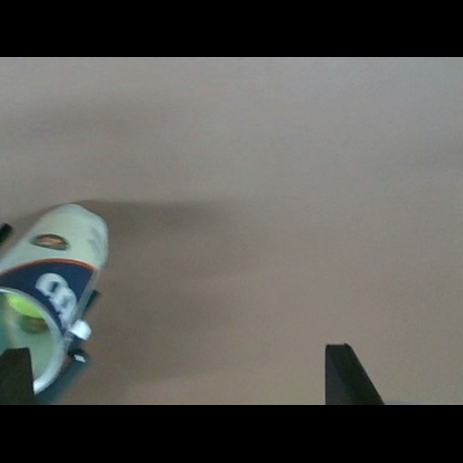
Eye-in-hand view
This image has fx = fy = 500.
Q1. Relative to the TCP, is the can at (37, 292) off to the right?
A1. no

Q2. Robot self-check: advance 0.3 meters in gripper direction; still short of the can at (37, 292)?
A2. no

